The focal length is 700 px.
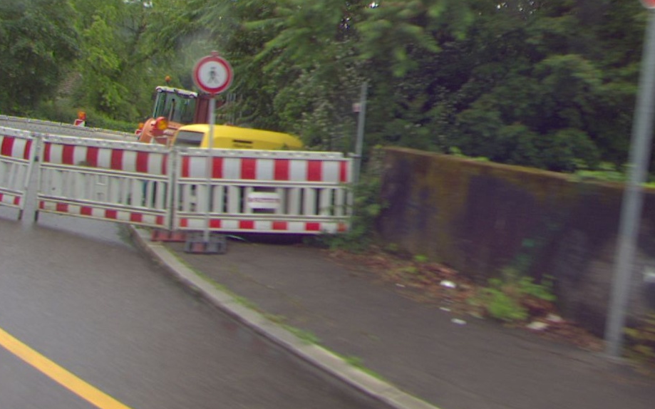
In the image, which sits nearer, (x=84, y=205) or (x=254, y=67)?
(x=84, y=205)

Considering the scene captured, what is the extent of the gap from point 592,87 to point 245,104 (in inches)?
274

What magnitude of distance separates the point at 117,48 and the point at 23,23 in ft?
56.4

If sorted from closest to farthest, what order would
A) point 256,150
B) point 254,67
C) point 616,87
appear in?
point 616,87
point 256,150
point 254,67

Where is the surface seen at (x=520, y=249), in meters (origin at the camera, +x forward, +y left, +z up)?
(6.25, -1.75, -0.40)

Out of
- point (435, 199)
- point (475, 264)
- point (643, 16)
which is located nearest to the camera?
point (475, 264)

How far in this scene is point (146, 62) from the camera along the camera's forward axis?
5368 centimetres

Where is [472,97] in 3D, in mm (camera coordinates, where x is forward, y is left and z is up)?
(10597, -2250, 1575)

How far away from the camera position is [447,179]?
7302 millimetres

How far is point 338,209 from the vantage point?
8457 mm

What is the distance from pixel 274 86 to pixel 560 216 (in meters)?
7.87

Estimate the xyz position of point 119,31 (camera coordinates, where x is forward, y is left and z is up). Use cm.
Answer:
(5762, 1607, 1318)

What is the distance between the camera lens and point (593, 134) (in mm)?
10107

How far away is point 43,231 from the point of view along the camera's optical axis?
9567mm

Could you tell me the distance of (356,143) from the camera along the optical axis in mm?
9264

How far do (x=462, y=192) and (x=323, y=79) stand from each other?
3242 mm

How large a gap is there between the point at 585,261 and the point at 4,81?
37365 millimetres

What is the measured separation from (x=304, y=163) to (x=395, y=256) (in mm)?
1638

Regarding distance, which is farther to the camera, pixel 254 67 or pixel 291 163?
pixel 254 67

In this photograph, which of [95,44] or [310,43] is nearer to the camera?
[310,43]

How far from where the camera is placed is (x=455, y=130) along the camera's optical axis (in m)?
10.9

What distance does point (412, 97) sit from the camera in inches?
446

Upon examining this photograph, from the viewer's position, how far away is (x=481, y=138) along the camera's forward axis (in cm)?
1112
